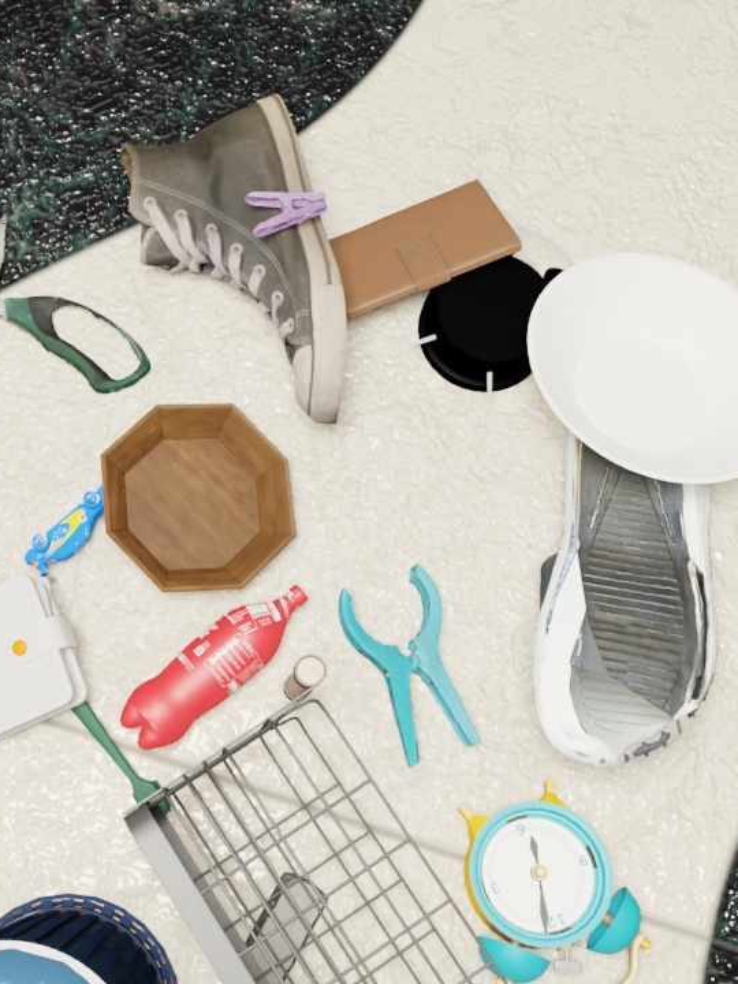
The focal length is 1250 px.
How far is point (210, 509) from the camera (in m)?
0.800
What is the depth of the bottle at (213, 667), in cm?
79.0
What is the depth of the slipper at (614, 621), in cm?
79.1
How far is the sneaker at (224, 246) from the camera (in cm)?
82.9
